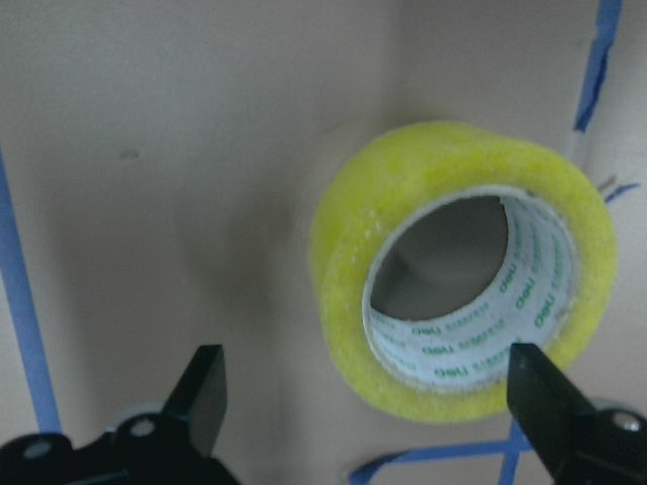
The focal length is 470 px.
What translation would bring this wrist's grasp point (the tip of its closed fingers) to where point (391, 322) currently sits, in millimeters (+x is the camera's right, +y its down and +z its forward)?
(16, 0, 61)

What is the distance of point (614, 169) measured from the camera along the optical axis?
8.37 inches

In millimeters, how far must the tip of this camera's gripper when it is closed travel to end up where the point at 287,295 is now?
64

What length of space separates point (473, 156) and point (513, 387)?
7.2 centimetres

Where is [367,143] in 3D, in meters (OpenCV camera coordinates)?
(0.014, -0.039, 0.193)

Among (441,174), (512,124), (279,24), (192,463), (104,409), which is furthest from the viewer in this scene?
(104,409)

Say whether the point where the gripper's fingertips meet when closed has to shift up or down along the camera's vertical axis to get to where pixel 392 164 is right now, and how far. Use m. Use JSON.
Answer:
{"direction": "up", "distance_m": 0.064}

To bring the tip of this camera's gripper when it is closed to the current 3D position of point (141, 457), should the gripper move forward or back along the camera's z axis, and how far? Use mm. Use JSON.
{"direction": "back", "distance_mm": 69}

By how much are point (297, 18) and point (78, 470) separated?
15.4cm

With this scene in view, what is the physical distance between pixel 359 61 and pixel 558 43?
0.081m

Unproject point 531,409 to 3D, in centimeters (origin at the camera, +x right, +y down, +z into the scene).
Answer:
(5.4, 4.6, 12.7)

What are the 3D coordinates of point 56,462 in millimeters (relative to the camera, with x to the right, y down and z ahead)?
(-53, 43, 90)

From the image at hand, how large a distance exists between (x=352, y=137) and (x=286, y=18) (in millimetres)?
50

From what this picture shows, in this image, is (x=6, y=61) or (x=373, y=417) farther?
(x=373, y=417)

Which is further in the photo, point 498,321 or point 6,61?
point 498,321

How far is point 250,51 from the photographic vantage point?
0.174 m

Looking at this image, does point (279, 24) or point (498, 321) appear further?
point (498, 321)

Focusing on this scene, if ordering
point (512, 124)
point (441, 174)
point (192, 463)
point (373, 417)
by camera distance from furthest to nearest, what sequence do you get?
point (373, 417), point (512, 124), point (441, 174), point (192, 463)

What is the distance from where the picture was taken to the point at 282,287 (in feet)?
0.693

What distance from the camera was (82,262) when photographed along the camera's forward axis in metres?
0.194

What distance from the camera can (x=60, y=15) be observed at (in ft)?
0.528

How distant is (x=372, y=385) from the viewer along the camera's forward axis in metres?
0.175

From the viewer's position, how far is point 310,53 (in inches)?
6.96

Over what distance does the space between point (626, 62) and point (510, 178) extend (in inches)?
3.72

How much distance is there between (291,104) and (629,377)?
23.5 centimetres

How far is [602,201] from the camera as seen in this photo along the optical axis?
16.3cm

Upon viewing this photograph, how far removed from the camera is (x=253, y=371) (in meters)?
0.225
